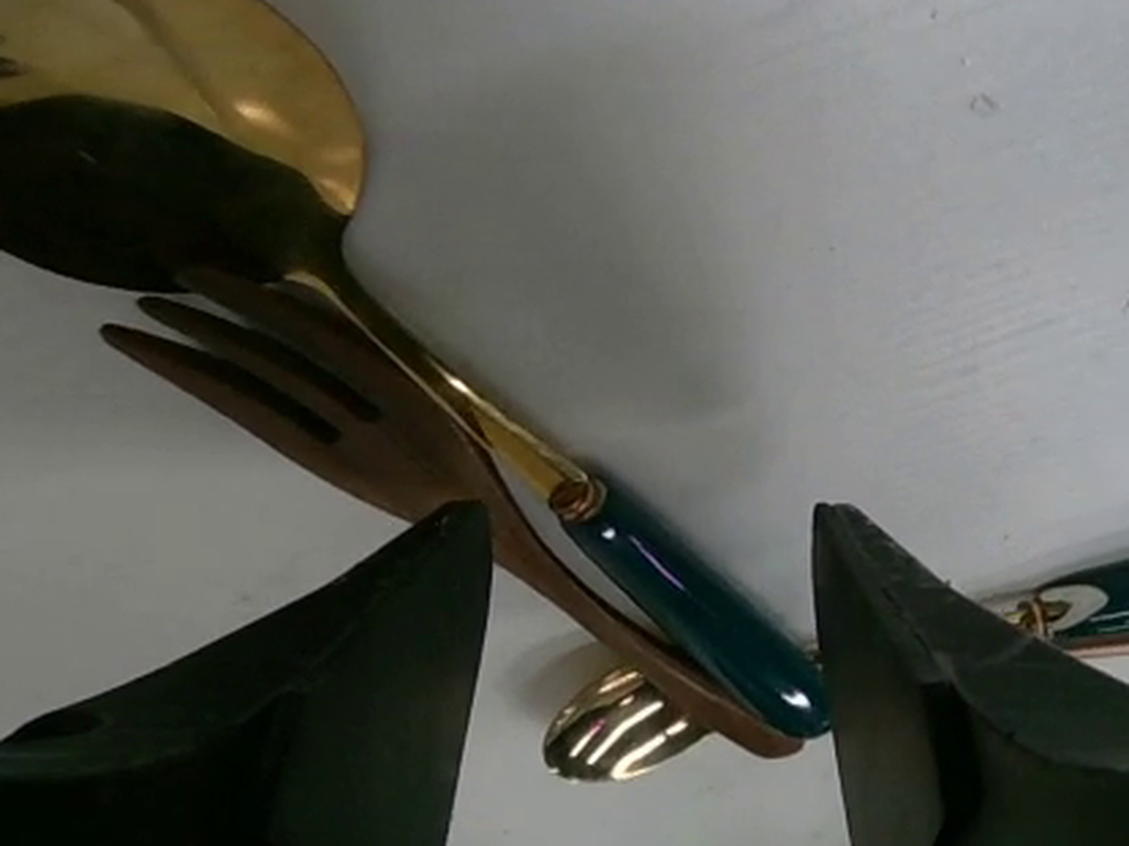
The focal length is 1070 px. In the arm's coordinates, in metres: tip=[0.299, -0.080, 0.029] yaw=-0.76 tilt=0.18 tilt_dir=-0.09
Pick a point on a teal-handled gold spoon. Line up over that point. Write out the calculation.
Teal-handled gold spoon: at (99, 107)
Going straight down, the gripper lands at: (631, 441)
Error right in the image ≈ -0.051 m
Error up in the image ≈ 0.064 m
Image right, in the arm's axes = (cos(yaw), sin(yaw)) = (cos(-0.76), sin(-0.76)) = (0.725, -0.689)
Image up, in the arm's axes = (-sin(yaw), cos(yaw)) = (0.689, 0.725)
Move = error right · image right + error up · image up = -0.051 · (0.725, -0.689) + 0.064 · (0.689, 0.725) = (0.007, 0.082) m
Goal = tip + move = (0.299, -0.080) + (0.007, 0.082) = (0.306, 0.002) m
Distance to move = √(0.007² + 0.082²) = 0.082 m
Lined up before the move (within 0.02 m)? 0.082 ≥ 0.02, so no
